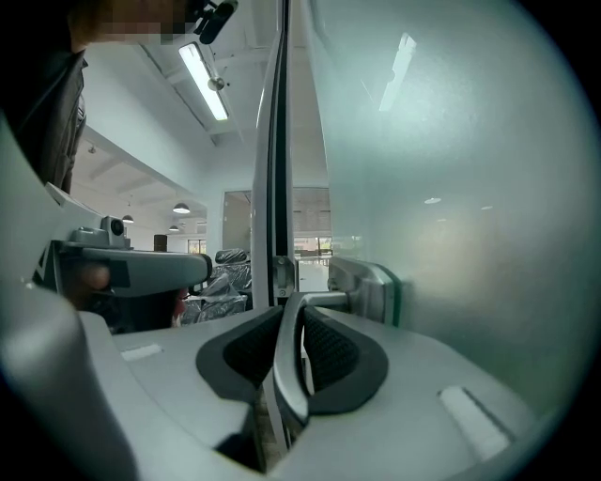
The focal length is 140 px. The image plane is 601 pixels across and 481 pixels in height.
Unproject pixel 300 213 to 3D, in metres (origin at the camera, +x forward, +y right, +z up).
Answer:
(3.267, 0.091, 0.570)

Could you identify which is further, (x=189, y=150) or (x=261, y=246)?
(x=189, y=150)

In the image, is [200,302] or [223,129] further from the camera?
[223,129]

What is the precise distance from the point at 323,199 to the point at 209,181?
278.5 centimetres

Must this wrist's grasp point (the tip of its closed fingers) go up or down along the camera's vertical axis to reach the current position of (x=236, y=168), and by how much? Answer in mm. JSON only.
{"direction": "up", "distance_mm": 1720}

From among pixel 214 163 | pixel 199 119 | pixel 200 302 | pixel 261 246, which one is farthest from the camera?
pixel 214 163

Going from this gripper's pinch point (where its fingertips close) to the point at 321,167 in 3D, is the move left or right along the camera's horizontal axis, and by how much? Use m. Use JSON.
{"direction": "right", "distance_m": 0.582}

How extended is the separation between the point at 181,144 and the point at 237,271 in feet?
9.024

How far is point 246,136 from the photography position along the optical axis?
2901 millimetres

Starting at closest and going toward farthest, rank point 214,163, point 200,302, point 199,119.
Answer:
point 200,302, point 199,119, point 214,163

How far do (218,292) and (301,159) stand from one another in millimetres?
3174

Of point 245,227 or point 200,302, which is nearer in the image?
point 200,302

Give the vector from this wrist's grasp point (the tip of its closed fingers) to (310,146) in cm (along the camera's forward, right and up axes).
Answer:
(292.7, 32.6, 225.6)

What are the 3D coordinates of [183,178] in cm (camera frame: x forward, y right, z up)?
(231.6, -231.7, 121.1)

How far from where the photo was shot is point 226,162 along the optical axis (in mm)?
3035

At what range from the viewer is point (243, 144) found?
303.0cm

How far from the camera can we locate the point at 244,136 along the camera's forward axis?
2895 mm

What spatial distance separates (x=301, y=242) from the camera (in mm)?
3273

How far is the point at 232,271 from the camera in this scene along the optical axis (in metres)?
1.477

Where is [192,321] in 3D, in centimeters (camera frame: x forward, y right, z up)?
(87.9, -82.6, -66.5)

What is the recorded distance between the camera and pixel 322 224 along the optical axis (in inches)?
128.52

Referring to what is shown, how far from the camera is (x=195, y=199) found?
2953mm

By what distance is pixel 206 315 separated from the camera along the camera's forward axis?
0.893 m

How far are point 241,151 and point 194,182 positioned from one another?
52.99 inches

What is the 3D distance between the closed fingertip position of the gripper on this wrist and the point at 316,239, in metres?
3.197

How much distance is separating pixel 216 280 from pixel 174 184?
8.248ft

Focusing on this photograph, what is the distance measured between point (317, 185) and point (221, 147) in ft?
8.791
